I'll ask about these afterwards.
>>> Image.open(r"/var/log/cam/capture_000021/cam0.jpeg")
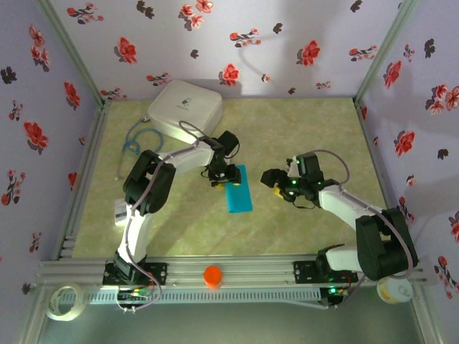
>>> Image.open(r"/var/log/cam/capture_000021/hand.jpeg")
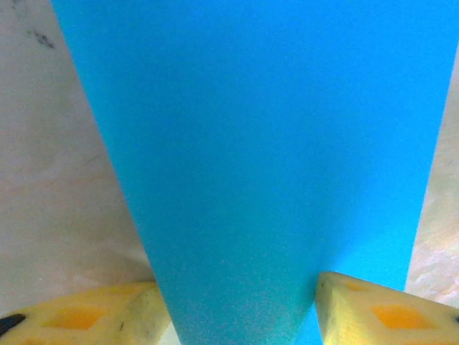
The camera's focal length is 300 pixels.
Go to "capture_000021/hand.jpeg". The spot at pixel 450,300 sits 0.130 m from the camera.
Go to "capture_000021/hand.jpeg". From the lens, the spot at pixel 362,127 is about 0.070 m away.
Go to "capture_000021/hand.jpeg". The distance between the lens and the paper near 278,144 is 0.065 m.
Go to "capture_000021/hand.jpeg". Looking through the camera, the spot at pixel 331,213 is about 0.080 m away.
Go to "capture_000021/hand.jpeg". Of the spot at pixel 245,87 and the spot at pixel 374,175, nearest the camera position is the spot at pixel 245,87.
